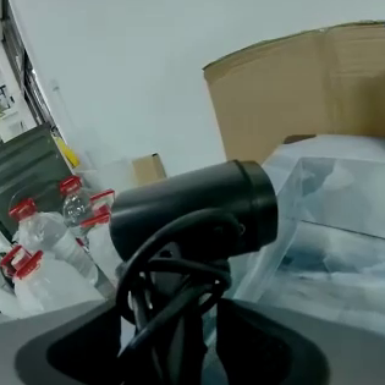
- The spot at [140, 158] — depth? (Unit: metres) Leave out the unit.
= 0.866
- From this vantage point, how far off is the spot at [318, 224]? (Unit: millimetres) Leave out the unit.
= 308
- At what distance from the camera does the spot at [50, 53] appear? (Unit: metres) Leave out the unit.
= 0.902
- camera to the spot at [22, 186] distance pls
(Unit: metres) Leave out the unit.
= 0.711
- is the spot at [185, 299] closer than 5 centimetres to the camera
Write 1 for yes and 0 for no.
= 0
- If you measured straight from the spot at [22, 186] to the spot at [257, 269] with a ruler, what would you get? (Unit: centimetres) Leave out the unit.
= 107.6
